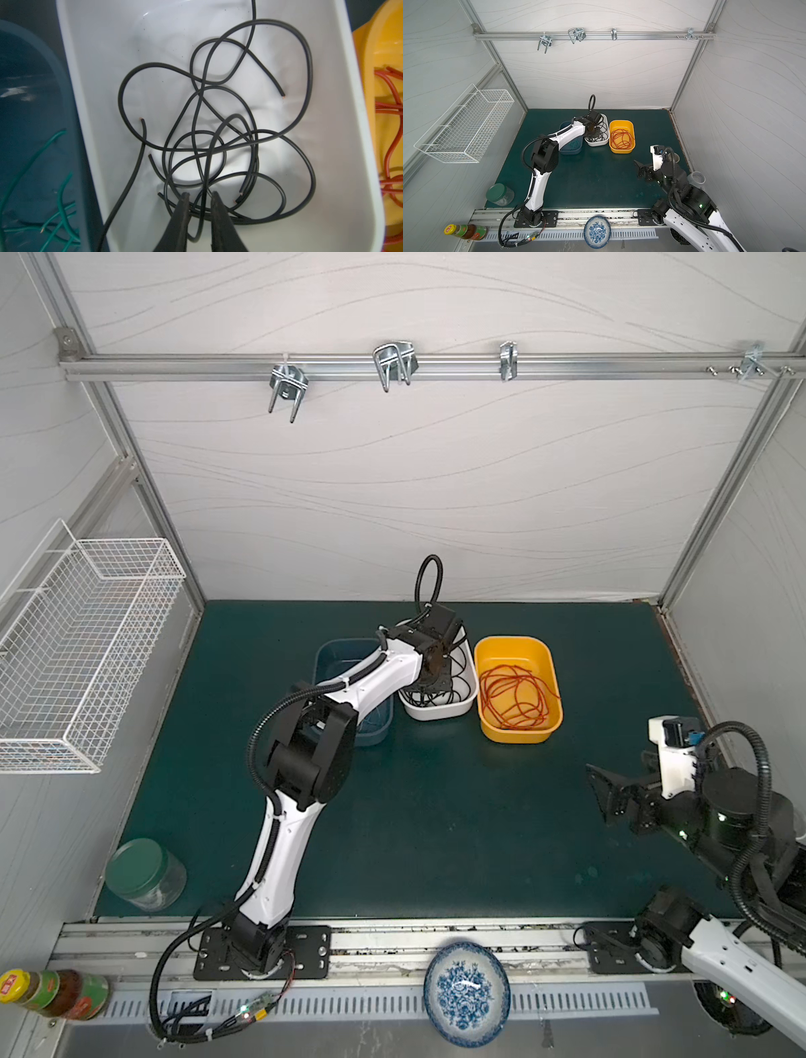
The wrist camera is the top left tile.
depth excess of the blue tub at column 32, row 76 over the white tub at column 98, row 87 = 1.6 inches
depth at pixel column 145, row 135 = 5.3 inches
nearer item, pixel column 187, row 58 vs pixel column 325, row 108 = pixel column 325, row 108
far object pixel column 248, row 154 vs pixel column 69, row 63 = pixel column 248, row 154
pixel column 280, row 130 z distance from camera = 5.4 inches
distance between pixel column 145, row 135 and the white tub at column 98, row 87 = 2.2 inches
